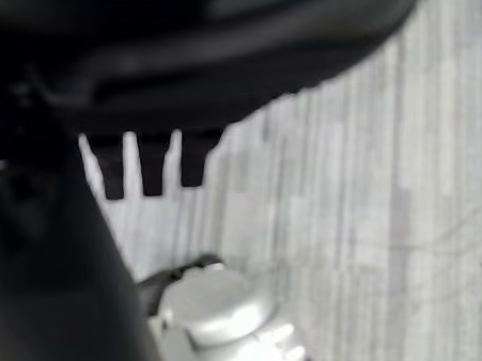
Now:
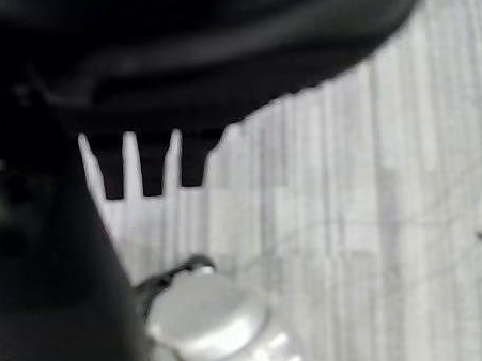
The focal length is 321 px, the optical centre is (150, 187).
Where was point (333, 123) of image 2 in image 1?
[355, 139]
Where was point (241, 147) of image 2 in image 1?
[261, 154]
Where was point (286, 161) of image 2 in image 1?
[305, 172]
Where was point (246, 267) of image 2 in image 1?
[255, 272]
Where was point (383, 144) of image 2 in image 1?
[401, 165]
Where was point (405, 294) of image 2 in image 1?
[408, 313]
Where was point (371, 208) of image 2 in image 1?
[383, 226]
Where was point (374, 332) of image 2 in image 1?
[374, 347]
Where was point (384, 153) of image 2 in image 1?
[402, 173]
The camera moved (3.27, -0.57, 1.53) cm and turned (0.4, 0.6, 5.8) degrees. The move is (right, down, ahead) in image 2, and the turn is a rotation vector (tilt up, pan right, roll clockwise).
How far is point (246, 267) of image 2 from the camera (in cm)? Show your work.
Match in image 1: (255, 272)
Lens distortion: small
With the camera's turn undone = (255, 272) rotated by (-0.4, -0.6, -5.8) degrees = (260, 263)
Shift in x = 260 − 246 = 14 px
Pixels from centre = 260 − 150 = 110 px
Depth = (focal length × move right − pixels from centre × move ahead) / shift = (321 × 3.27 − 110 × 1.53) / 14 = (1049.67 − 168.3) / 14 = 881.37 / 14 = 63.0 cm
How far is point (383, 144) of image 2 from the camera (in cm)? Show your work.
Match in image 1: (401, 165)
Lens distortion: small
With the camera's turn undone = (401, 165) rotated by (-0.4, -0.6, -5.8) degrees = (392, 143)
Shift in x = 392 − 383 = 9 px, too small to triangulate
Depth ≈ 66.0 cm
